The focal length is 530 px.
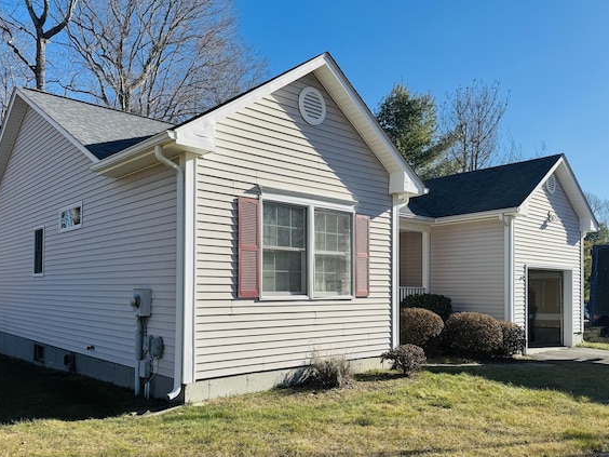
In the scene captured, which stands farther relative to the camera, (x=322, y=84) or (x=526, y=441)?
(x=322, y=84)

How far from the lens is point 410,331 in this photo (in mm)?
11356

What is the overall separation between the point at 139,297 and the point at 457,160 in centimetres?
2507

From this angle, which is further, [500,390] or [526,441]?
[500,390]

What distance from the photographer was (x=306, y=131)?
8638 millimetres

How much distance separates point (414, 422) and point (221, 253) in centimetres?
327

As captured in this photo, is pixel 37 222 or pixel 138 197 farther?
pixel 37 222

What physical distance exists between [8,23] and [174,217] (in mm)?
18888

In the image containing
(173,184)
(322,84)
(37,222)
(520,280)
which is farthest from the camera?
(520,280)

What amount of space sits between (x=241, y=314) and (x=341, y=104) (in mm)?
4062

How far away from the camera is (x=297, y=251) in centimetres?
832

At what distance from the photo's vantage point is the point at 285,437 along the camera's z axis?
5571 mm

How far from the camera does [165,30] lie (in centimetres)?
2376

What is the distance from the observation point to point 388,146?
9.46 metres

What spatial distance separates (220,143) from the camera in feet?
24.4

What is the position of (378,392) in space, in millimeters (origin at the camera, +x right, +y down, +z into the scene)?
(1068, 2375, 7701)

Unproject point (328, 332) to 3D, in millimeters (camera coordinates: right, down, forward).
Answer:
(394, 1690, 8649)

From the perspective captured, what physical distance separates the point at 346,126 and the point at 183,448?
19.8 feet

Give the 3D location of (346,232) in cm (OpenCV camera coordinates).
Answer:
(71, 7, 911)

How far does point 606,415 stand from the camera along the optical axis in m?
7.04

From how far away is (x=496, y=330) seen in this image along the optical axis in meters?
11.7

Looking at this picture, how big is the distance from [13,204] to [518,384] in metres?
11.5

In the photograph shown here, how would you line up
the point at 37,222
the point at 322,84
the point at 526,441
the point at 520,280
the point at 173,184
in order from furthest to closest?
the point at 520,280
the point at 37,222
the point at 322,84
the point at 173,184
the point at 526,441
